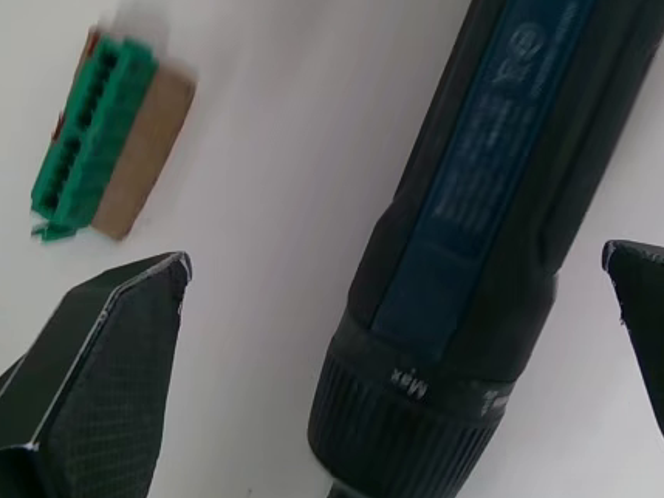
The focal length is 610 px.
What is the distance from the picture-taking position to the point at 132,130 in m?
0.15

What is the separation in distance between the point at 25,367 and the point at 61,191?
9.0 centimetres

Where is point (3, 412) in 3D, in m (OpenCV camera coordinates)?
(-0.033, 0.016, 0.062)

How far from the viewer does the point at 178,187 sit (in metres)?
0.15

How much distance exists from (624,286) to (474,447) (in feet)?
0.14

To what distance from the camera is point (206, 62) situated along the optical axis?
147mm

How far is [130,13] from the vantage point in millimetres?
148

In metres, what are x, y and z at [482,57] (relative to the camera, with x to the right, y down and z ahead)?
(0.027, -0.034, 0.107)

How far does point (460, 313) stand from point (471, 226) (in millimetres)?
16

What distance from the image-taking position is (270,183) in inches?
5.80

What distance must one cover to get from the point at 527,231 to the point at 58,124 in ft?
0.37

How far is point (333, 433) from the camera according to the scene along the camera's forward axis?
12.4cm

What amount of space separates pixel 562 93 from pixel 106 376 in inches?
3.31

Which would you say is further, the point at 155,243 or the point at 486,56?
the point at 155,243

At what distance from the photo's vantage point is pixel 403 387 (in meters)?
0.11

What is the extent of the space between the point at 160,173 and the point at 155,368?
0.07m

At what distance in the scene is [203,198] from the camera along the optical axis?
0.498ft

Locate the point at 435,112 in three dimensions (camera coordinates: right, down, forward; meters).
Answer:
(0.020, -0.026, 0.114)

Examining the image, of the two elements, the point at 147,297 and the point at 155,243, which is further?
the point at 155,243

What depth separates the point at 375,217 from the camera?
0.465 ft

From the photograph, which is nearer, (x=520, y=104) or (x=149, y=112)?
(x=520, y=104)
